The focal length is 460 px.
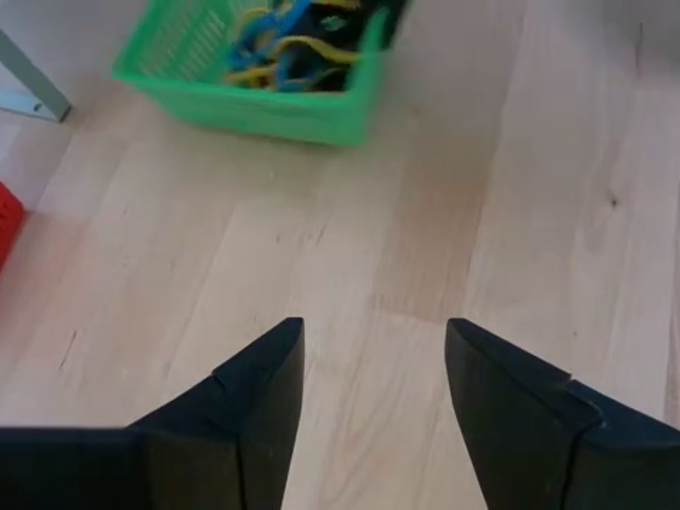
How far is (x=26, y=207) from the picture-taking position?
30.8 centimetres

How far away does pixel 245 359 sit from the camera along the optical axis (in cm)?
8.0

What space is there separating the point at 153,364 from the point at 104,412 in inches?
1.43

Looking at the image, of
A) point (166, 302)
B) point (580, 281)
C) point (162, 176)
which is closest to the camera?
point (580, 281)

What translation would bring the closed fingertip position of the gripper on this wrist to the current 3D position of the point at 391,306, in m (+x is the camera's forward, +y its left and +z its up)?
(0.135, -0.019, -0.007)

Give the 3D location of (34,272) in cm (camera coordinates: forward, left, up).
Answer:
(28.7, 19.5, -1.1)

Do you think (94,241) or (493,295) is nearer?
(493,295)

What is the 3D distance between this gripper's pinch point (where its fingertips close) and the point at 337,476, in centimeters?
13.8

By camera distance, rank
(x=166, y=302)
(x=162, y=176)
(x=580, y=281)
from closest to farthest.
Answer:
(x=580, y=281) < (x=166, y=302) < (x=162, y=176)

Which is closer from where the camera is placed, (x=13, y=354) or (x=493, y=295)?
(x=493, y=295)

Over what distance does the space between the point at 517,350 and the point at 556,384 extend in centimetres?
1.5

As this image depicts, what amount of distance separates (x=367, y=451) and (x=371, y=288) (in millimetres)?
82

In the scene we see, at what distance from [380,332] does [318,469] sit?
74 millimetres

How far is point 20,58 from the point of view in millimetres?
289

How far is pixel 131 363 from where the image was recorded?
25.5 cm

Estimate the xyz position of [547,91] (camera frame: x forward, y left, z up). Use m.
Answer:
(0.278, -0.125, 0.099)

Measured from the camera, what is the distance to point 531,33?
0.972 feet

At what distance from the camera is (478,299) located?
9.42 inches

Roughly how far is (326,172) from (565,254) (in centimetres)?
14.2

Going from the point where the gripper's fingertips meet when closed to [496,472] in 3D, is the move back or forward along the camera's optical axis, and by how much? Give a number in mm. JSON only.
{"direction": "back", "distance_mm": 29}

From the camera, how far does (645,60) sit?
27.6cm

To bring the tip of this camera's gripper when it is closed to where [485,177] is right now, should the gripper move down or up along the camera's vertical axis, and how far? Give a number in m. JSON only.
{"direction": "up", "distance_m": 0.064}

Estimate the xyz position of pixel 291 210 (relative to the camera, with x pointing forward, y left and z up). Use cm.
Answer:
(27.6, 2.9, 2.7)

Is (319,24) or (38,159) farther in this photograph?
(38,159)

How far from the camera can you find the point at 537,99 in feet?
0.911

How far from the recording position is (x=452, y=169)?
0.269 m

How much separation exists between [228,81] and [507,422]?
0.956 feet
